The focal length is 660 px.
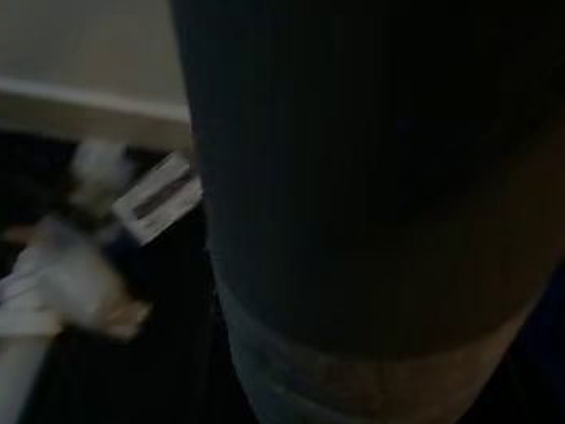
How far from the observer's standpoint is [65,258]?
0.730 m

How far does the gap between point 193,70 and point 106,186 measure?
2.652ft

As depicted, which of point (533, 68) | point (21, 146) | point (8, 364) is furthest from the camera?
point (21, 146)

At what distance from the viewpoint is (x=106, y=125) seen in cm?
84.0

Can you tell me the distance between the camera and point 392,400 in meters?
0.060

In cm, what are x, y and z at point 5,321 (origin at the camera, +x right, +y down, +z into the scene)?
(-30.7, 12.1, 73.6)

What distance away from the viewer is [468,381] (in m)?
0.062

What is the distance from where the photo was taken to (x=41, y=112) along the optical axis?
0.846m

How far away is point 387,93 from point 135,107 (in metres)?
0.791

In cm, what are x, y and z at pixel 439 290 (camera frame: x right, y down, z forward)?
(1.3, 0.6, 5.3)

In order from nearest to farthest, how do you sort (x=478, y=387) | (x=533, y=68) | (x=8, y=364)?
(x=533, y=68) < (x=478, y=387) < (x=8, y=364)

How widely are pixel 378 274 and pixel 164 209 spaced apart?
764 millimetres

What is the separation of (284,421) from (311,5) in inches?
1.57

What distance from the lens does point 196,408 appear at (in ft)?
0.215

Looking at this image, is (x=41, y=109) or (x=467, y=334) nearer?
(x=467, y=334)

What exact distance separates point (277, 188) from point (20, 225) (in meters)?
0.819

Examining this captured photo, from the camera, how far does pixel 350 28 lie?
0.040 metres

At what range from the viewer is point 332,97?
43 mm

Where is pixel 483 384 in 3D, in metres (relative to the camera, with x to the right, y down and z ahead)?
(0.020, 0.017, 0.065)

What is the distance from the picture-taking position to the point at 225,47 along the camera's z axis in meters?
0.046

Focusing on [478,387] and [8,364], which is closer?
[478,387]

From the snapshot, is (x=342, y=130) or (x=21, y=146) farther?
(x=21, y=146)
